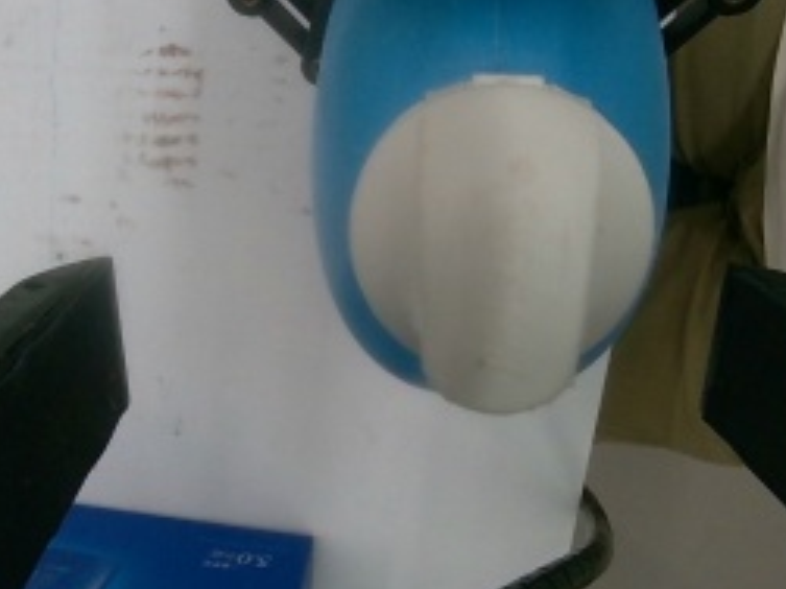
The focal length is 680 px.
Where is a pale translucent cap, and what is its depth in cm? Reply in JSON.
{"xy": [502, 233], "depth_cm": 7.4}
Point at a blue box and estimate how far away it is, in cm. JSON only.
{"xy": [136, 565], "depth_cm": 34.8}
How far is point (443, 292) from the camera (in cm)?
7.8
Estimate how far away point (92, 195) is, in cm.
35.9
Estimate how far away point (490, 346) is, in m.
0.077
